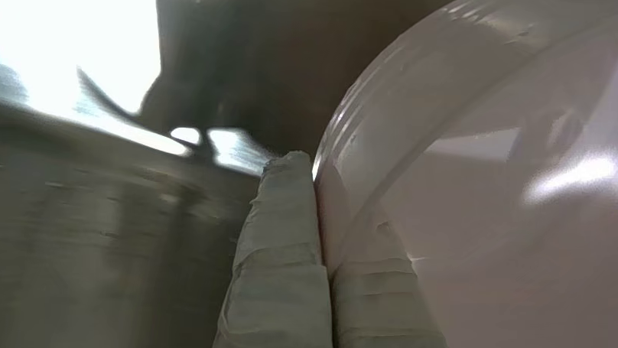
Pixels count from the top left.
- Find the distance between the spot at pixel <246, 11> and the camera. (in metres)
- 0.219 m.
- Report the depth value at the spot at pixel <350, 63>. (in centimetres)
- 23.6 cm.
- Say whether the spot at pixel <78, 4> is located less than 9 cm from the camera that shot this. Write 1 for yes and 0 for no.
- 0
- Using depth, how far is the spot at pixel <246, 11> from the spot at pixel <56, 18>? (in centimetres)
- 8.4 cm.
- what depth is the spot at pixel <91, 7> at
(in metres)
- 0.208 m.
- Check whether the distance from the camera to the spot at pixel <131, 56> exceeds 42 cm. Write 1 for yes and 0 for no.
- 0
